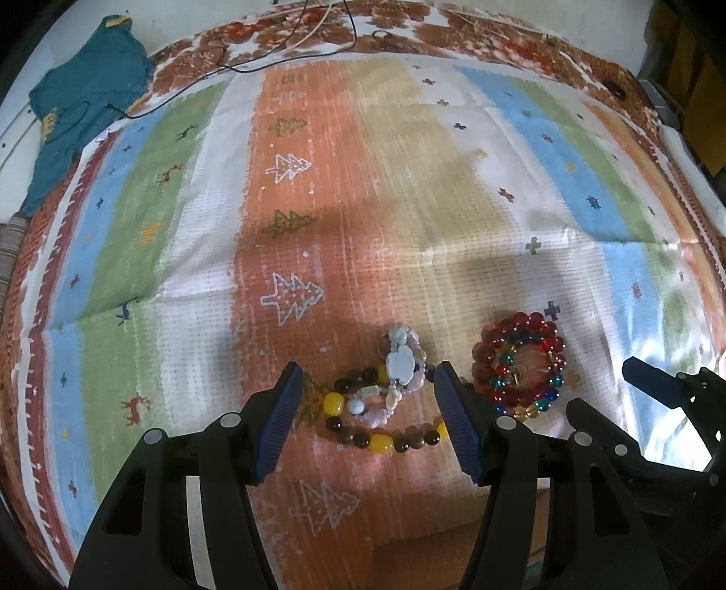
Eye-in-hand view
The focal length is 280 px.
Given 11 cm, is the spot at column 214, row 287 nearer the camera than that? Write 1 for yes and 0 for no. 0
Tell me which of the spot at column 316, row 76 and the spot at column 340, row 383 sits nearer to the lens. That's the spot at column 340, row 383.
How far away from the viewer does the spot at column 261, row 243 sit, in cm? I'd estimate 19 cm.
Distance of the spot at column 583, row 278 from the lens, in cm? Around 19 cm.
Checking: how far is the spot at column 352, row 125 from my camera right now, in cm? About 25 cm.
